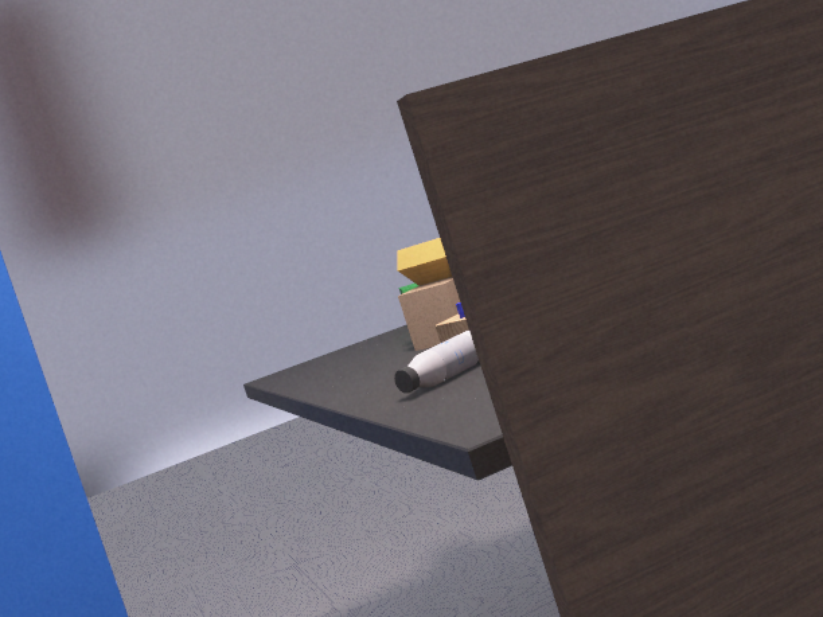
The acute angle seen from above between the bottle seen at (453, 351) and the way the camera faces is 45°.
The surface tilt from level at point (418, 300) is 90°.
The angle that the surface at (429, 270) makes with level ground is 35°.
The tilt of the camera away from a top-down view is 85°.
